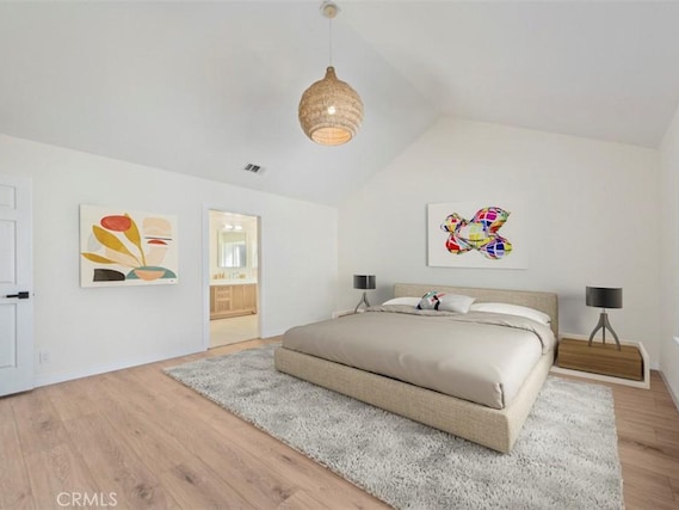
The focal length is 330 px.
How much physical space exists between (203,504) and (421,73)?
3.96m

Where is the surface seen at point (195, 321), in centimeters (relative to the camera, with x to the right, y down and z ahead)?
(-192, 89, 438)

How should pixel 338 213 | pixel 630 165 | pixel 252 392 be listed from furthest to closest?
pixel 338 213 > pixel 630 165 > pixel 252 392

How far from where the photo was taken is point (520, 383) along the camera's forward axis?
91.1 inches

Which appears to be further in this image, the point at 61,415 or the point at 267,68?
the point at 267,68

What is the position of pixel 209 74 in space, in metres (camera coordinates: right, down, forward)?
(-1.18, -1.64, 3.00)

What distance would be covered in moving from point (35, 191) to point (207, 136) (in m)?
1.70

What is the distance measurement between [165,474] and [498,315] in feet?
10.7

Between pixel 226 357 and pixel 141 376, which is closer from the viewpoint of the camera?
pixel 141 376

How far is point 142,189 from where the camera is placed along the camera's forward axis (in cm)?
390

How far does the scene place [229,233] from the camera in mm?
7768

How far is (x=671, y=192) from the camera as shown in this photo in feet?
9.82

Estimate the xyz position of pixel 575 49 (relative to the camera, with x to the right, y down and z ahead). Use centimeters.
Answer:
(164, -142, 230)

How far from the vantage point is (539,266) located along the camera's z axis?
4252mm

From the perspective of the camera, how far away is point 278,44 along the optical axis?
291 cm

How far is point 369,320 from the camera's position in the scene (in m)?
3.60

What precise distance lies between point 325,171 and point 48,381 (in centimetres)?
410

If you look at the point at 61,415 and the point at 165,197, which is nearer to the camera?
the point at 61,415

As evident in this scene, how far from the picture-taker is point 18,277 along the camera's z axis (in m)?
3.01

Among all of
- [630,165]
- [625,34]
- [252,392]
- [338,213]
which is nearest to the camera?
[625,34]

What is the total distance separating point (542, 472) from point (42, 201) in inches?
181

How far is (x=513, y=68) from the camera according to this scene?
280 cm

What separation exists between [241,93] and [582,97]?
3.17 m
